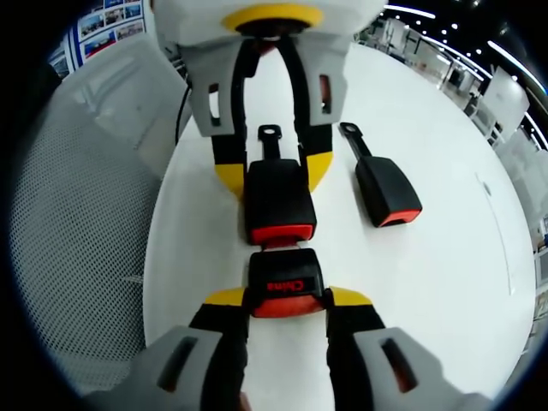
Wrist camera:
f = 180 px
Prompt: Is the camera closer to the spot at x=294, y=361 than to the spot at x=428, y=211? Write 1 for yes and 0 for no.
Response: 1

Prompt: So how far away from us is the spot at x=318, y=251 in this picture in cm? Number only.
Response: 14.5

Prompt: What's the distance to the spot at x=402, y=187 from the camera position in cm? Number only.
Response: 14.2

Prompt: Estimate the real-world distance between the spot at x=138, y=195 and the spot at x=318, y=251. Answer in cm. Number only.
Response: 20.7

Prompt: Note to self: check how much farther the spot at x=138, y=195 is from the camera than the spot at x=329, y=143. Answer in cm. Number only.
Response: 4.5

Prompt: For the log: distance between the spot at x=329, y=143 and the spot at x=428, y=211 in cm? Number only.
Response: 16.0

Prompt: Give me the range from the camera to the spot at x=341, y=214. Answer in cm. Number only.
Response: 16.1

